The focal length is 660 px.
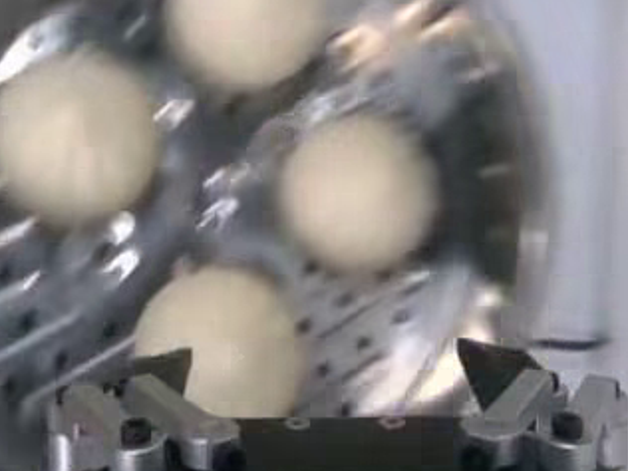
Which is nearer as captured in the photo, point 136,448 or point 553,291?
point 136,448

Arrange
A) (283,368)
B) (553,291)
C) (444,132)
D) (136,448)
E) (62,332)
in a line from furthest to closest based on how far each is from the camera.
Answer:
(553,291)
(444,132)
(62,332)
(283,368)
(136,448)

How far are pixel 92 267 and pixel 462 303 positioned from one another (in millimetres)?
173

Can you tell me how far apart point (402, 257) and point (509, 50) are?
10.6 centimetres

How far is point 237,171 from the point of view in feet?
1.062

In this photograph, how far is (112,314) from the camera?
0.986 ft

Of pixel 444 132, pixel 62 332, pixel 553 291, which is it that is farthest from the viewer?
pixel 553 291

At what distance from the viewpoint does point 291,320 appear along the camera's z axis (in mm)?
277

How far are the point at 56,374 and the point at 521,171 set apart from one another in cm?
22.5

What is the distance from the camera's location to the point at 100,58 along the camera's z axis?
0.298 m

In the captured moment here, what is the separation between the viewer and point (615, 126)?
56.6 centimetres

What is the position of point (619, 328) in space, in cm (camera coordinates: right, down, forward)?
(23.7, 7.2, 51.6)

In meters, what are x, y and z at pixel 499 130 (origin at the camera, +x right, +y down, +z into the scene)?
(0.086, -0.049, 0.305)

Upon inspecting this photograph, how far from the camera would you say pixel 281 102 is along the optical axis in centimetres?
33.3

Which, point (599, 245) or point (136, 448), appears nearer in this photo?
point (136, 448)

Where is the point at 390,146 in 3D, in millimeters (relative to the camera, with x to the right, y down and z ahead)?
(35, -41, 301)

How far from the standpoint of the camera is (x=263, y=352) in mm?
263

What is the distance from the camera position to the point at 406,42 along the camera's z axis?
1.058 feet

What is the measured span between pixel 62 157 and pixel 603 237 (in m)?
0.438

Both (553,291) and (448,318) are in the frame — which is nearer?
(448,318)

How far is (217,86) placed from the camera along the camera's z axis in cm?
32.1

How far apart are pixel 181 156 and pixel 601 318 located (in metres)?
0.372

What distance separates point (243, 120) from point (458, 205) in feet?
0.375
